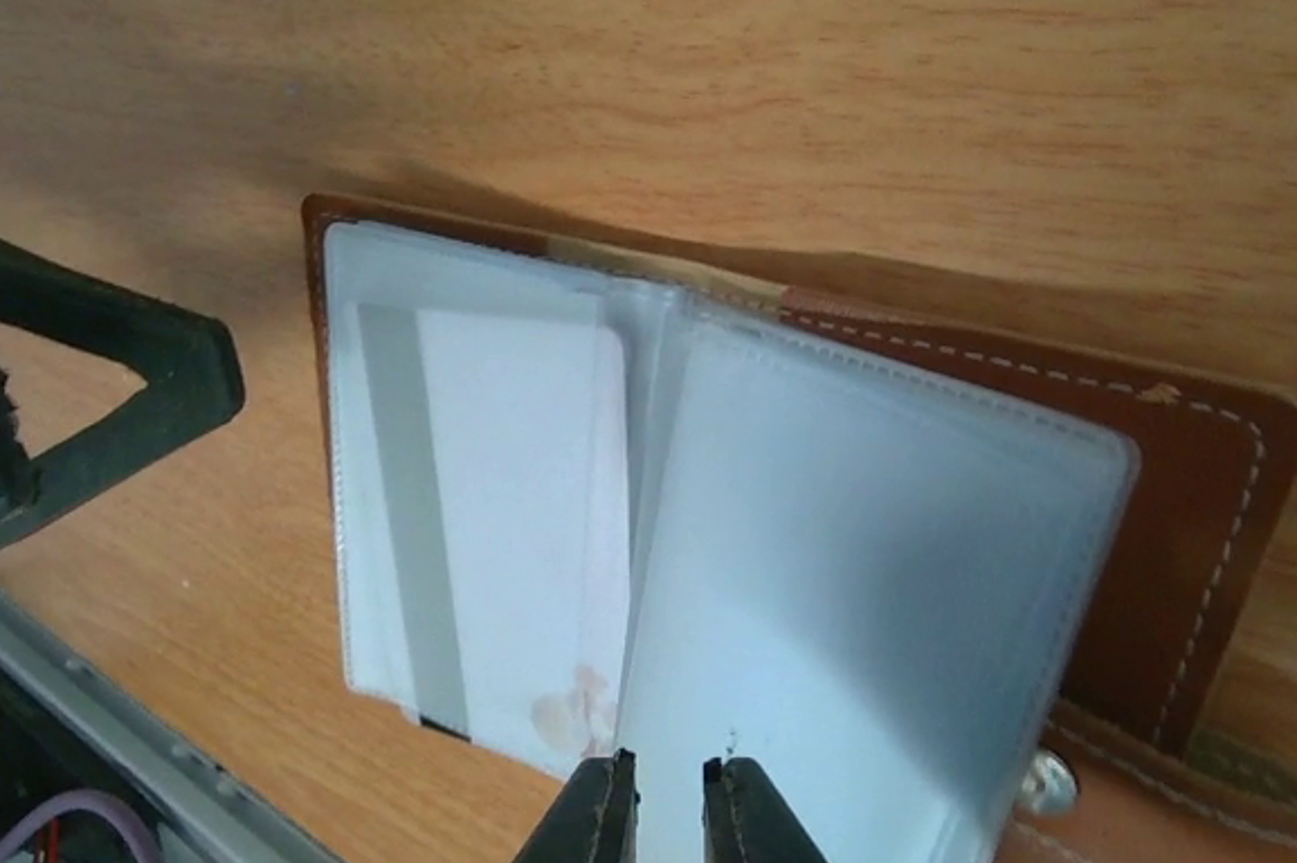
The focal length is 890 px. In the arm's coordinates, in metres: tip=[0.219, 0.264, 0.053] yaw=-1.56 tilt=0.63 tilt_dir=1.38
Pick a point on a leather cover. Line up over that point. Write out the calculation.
Leather cover: at (1196, 832)
Where the gripper would land: (790, 693)
Offset right in the picture ≈ 0.047 m
Offset up in the picture ≈ -0.002 m
Picture right, in the arm's axes = (cos(yaw), sin(yaw)) = (cos(-1.56), sin(-1.56)) = (0.011, -1.000)
Picture up, in the arm's axes = (-sin(yaw), cos(yaw)) = (1.000, 0.011)
Move = offset right · picture right + offset up · picture up = 0.047 · (0.011, -1.000) + (-0.002) · (1.000, 0.011) = (-0.001, -0.047) m
Goal = tip + move = (0.219, 0.264) + (-0.001, -0.047) = (0.218, 0.217) m
Distance to move = √((-0.001)² + (-0.047)²) = 0.047 m
Lined up before moving (within 0.02 m)? 0.047 ≥ 0.02, so no
